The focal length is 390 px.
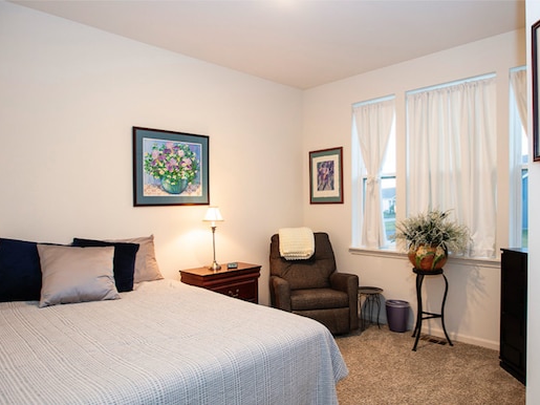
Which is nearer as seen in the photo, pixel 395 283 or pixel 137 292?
pixel 137 292

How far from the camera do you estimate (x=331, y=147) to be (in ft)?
15.5

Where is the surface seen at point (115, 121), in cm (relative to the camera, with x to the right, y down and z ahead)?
(-132, -70, 336)

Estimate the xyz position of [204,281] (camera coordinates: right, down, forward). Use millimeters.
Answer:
(-571, 695, 3442)

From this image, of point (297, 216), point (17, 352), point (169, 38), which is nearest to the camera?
point (17, 352)

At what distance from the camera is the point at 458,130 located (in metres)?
3.75

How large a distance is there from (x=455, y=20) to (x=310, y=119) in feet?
6.89

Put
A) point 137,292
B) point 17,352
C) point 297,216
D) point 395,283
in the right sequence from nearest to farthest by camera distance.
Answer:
point 17,352 < point 137,292 < point 395,283 < point 297,216

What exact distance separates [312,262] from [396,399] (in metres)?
1.87

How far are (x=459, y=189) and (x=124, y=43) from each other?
3.33 m

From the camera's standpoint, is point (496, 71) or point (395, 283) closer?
point (496, 71)

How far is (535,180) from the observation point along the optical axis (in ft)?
5.47

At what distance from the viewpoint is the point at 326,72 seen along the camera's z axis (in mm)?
4391

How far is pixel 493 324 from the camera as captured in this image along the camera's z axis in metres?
3.51

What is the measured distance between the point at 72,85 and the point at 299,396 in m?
2.80

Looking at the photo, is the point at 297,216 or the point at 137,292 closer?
the point at 137,292

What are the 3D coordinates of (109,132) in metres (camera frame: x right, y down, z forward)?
(-1.36, -0.59, 3.32)

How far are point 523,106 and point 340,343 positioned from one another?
2616mm

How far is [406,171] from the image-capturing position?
4.10 meters

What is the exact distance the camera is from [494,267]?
3501 mm

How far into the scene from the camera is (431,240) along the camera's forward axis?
3473mm

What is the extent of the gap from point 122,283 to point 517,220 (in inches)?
131

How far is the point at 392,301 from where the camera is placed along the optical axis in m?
4.14
